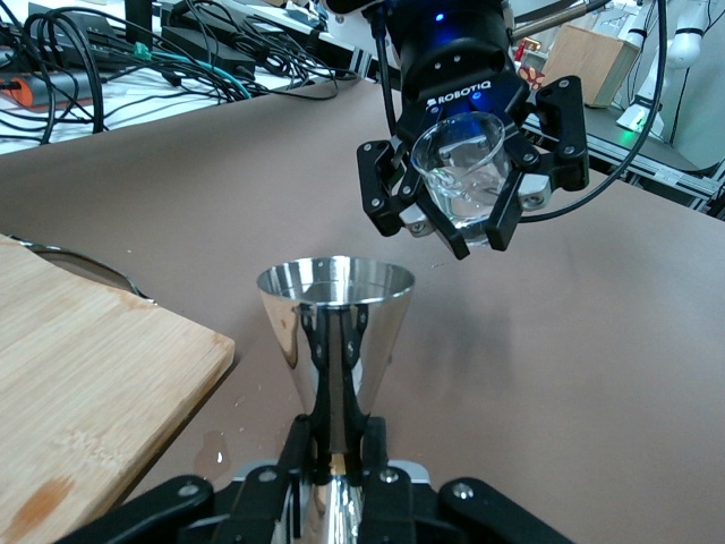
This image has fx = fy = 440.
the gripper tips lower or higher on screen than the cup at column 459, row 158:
Lower
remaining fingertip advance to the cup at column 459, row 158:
4 inches
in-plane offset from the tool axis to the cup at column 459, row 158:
3 inches to the right and 5 inches up
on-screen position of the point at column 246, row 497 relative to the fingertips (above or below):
Below
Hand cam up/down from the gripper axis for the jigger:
Up
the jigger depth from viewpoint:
5 inches
